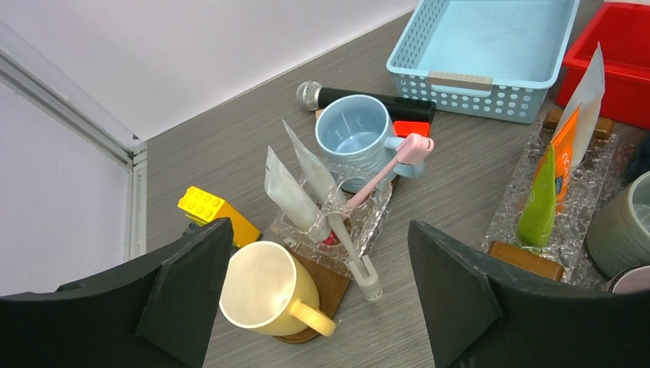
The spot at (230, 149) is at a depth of 0.602 metres.
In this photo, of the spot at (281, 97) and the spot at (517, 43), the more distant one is the spot at (281, 97).
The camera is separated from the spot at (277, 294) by 0.371 metres.
